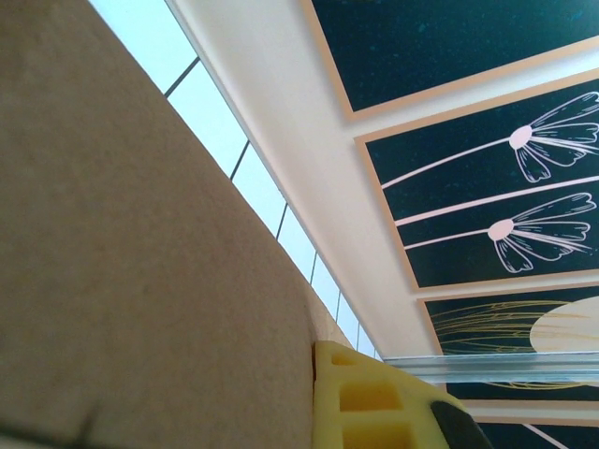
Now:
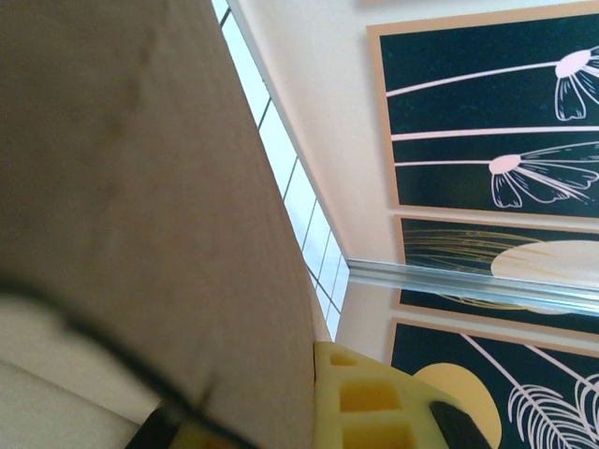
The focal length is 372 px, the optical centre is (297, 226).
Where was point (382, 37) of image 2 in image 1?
[367, 144]
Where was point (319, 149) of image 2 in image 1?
[335, 245]
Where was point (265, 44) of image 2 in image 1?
[277, 164]
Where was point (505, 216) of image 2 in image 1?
[523, 281]
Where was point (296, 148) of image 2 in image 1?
[313, 244]
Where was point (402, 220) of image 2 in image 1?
[427, 303]
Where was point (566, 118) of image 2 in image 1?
[536, 179]
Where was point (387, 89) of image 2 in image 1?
[381, 182]
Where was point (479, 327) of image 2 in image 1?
[542, 414]
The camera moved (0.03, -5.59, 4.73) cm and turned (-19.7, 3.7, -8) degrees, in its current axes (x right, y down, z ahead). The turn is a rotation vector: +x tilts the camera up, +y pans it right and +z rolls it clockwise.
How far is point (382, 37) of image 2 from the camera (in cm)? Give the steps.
Same point in image 1: (367, 144)
Lens distortion: small
Without the rotation = (367, 144) rotated by (19.7, -3.7, 8) degrees = (372, 6)
Parallax in y = 6 − 37 = -31 px
Pixels from centre = 6 − 226 = -220 px
Depth = (focal length × move down − pixels from centre × move ahead) / parallax = (372 × (-5.59) − (-220) × 4.73) / (-31) = (-2079.48 − (-1040.6)) / (-31) = -1038.88 / (-31) = 33.5 cm
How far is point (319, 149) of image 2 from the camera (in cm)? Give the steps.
Same point in image 1: (335, 245)
Lens distortion: small
Without the rotation = (335, 245) rotated by (19.7, -3.7, 8) degrees = (318, 118)
Parallax in y = 118 − 149 = -31 px
Pixels from centre = 118 − 226 = -108 px
Depth = (focal length × move down − pixels from centre × move ahead) / parallax = (372 × (-5.59) − (-108) × 4.73) / (-31) = (-2079.48 − (-510.84)) / (-31) = -1568.64 / (-31) = 50.6 cm
